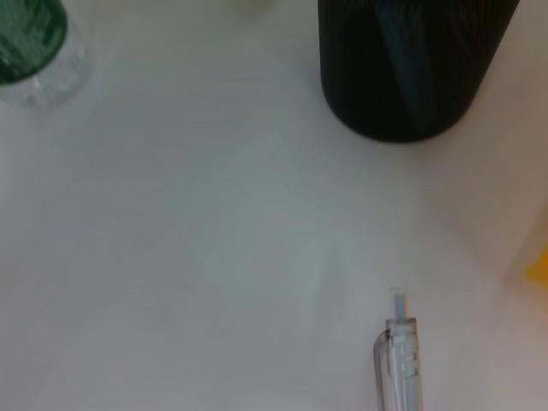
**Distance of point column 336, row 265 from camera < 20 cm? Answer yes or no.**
no

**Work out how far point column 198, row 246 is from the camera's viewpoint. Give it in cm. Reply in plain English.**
24.9 cm, roughly.

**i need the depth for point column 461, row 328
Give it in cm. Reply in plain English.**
Roughly 22.5 cm from the viewpoint.

